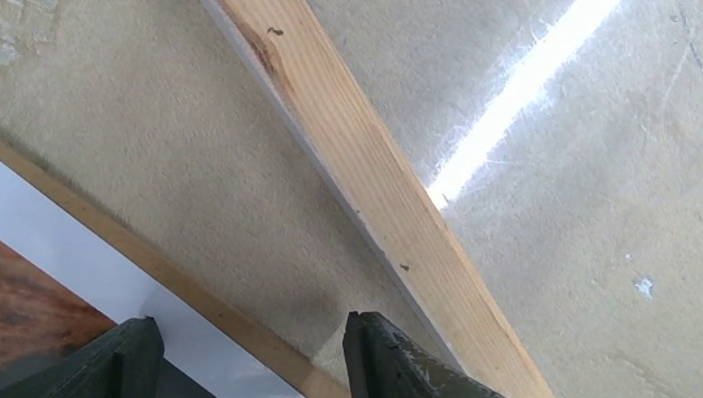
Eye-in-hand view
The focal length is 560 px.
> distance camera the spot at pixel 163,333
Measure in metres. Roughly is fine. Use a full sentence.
Looking through the camera, the spot at pixel 163,333 is about 0.14 m away.
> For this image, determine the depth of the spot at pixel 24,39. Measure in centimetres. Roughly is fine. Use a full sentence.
Relative to the camera, the spot at pixel 24,39 sits at a depth of 12 cm.
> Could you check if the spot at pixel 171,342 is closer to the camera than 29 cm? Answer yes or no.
Yes.
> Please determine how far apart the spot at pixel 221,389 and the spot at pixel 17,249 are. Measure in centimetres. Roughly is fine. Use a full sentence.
The real-world distance between the spot at pixel 221,389 and the spot at pixel 17,249 is approximately 7 cm.
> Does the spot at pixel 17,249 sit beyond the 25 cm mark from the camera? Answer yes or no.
No.
